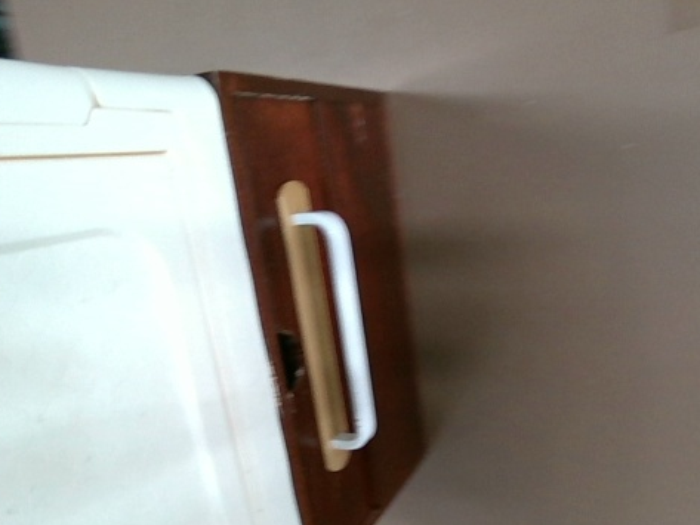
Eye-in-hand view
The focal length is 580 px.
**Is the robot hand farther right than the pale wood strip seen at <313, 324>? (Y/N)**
Y

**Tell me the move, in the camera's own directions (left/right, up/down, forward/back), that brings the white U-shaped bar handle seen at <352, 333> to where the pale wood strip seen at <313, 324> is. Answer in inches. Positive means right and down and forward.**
[-1.1, -0.2, +0.1]

